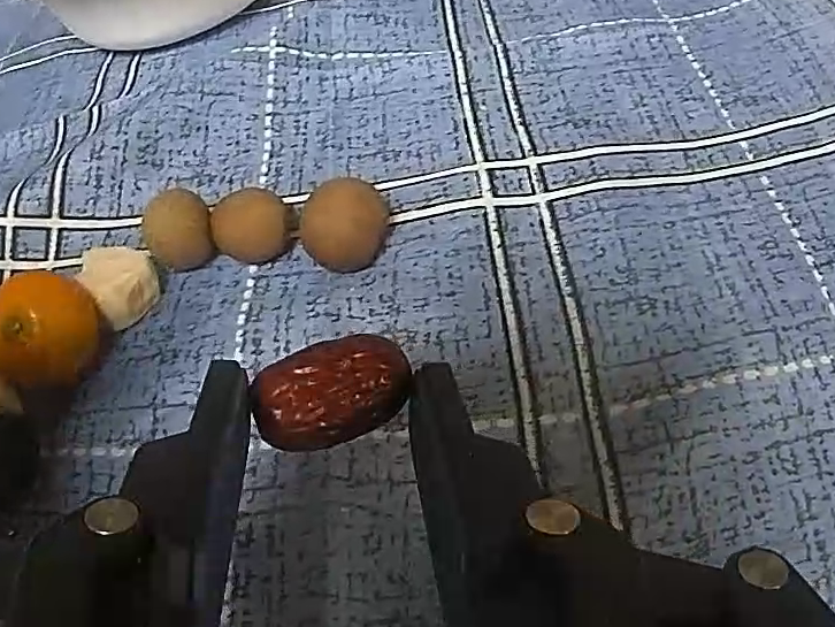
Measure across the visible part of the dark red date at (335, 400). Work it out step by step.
True size ≈ 1.8 cm
Edge pixels: (319, 342), (346, 441)
Size in pixels = √((346 − 319)² + (441 − 342)²) = 103 px
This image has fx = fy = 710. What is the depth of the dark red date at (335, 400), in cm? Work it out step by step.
Distance = focal length × true size / size in pixels = 710 × 1.8 / 103 = 12.4 cm
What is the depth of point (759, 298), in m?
0.16
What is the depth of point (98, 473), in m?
0.16
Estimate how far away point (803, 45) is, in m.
0.21
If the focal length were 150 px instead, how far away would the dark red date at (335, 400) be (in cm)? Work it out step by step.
Distance = focal length × true size / size in pixels = 150 × 1.8 / 103 = 2.6 cm
